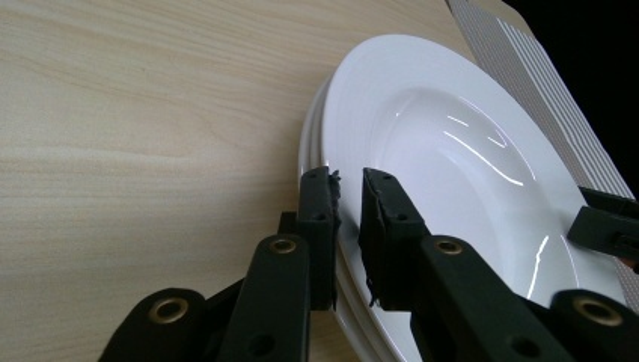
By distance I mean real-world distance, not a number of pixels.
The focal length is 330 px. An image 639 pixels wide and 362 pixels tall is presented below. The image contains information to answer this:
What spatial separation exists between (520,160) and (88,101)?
0.247m

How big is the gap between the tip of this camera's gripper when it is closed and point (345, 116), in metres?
0.043

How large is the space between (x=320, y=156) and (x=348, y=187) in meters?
0.016

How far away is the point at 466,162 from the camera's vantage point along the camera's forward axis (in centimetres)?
21.8

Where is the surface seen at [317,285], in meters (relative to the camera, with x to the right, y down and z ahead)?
(0.000, 0.026, 0.080)

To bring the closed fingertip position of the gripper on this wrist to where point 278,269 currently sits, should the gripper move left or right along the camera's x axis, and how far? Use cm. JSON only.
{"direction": "left", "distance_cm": 1.9}

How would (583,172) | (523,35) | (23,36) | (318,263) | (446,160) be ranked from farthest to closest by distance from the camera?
(523,35) → (583,172) → (446,160) → (23,36) → (318,263)

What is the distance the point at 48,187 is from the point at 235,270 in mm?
73

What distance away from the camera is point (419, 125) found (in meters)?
0.202

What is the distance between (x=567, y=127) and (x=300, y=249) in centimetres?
54.0

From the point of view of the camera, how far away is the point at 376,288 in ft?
0.275

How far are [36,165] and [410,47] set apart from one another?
7.33 inches

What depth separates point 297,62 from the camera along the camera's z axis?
8.40 inches

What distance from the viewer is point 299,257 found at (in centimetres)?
6.8

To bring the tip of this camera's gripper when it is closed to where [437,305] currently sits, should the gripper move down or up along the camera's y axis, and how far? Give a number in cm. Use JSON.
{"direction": "down", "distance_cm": 1.7}

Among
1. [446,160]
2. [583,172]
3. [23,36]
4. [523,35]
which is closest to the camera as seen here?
[23,36]

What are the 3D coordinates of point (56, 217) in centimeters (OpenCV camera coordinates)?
(-8.9, 1.3, 11.1)

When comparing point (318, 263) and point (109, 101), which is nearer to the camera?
point (318, 263)

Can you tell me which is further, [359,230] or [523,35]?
[523,35]

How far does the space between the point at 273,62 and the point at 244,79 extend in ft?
0.092

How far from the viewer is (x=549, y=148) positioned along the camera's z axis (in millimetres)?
228

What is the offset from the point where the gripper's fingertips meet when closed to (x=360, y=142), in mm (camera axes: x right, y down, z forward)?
(8, -23, 32)

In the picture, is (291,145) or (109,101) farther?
(291,145)

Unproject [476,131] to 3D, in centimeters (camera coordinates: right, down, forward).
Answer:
(10.6, -3.2, 21.7)

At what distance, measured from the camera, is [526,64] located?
1.603 feet

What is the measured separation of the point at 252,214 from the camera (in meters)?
0.150

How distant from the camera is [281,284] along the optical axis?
0.060 metres
